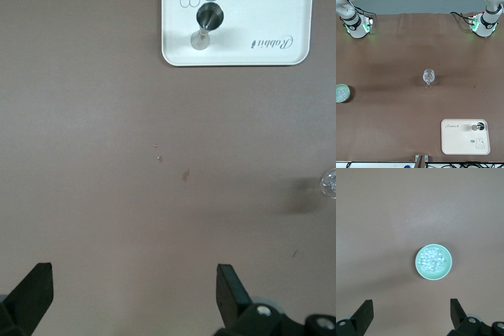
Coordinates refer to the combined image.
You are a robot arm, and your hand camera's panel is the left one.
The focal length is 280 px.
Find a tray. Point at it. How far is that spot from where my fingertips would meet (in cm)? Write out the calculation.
Where the fingertips would meet: at (134, 281), depth ~ 16.4 cm
Tray: at (264, 54), depth ~ 58.8 cm
Forward = object depth - fingertip depth = 58.8 - 16.4 = 42.4 cm
Right of the fingertips ~ 25.1 cm
Down from the fingertips ~ -32.0 cm
Total distance = sqrt(forward**2 + right**2 + down**2) = sqrt(42.4**2 + 25.1**2 + (-32.0)**2) = 58.8 cm
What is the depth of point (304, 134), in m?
0.609
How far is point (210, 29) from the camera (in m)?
0.480
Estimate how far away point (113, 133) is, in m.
0.619
